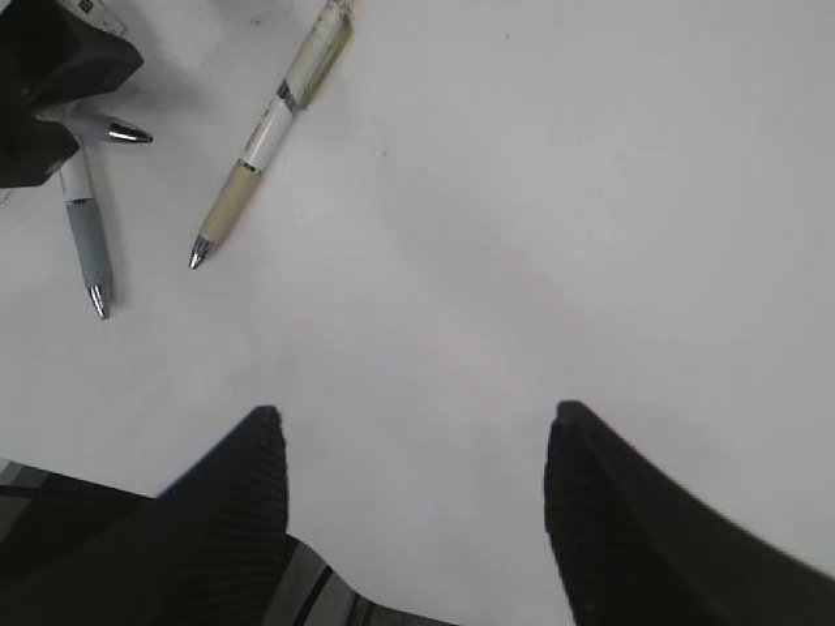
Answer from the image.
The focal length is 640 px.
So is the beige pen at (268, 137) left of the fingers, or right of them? left
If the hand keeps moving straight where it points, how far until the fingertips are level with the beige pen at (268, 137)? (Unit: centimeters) 19.4
